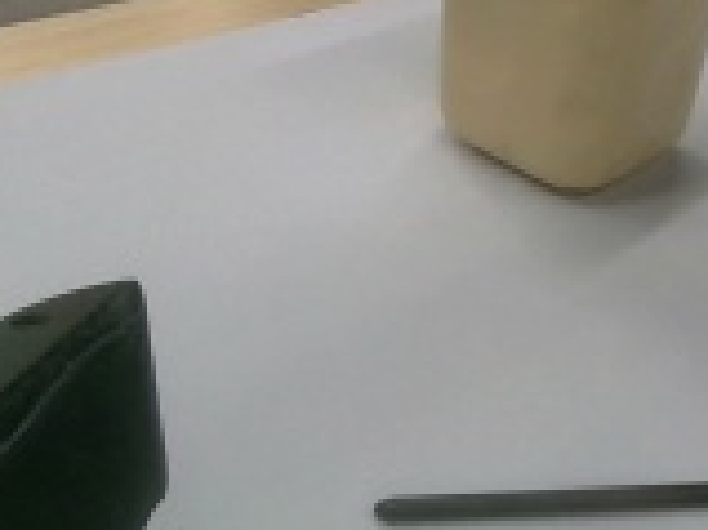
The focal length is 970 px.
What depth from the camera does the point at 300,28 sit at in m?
0.47

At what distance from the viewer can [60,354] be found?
75mm

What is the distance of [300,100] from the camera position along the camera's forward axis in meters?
0.41

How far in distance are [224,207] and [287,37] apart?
0.14 m

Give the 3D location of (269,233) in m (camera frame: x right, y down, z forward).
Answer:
(-0.027, -0.011, 0.331)

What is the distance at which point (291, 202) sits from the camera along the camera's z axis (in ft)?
1.13

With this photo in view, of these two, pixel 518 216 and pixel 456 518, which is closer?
pixel 456 518

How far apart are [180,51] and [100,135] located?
79 mm

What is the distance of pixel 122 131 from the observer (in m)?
0.38

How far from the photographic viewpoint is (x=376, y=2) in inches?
19.59

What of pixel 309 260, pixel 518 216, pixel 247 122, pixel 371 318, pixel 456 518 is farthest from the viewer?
pixel 247 122

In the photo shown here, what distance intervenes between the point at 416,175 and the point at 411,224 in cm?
3.3

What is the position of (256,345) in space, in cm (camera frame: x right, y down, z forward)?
(-2.7, 2.3, 28.6)

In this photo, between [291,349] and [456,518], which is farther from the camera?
[291,349]

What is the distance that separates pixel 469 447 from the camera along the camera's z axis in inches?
9.97

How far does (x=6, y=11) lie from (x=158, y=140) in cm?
126.1

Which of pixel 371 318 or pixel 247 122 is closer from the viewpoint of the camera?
pixel 371 318

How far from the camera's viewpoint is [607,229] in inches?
13.20

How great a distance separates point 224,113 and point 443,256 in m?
0.12

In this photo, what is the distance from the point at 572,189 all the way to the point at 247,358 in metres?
0.14

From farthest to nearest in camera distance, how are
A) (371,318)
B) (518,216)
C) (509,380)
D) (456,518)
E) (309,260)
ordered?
1. (518,216)
2. (309,260)
3. (371,318)
4. (509,380)
5. (456,518)

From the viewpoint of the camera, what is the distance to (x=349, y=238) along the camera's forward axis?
0.33 meters

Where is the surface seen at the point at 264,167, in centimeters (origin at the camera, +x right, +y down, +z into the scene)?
(-3.1, -3.6, 36.5)
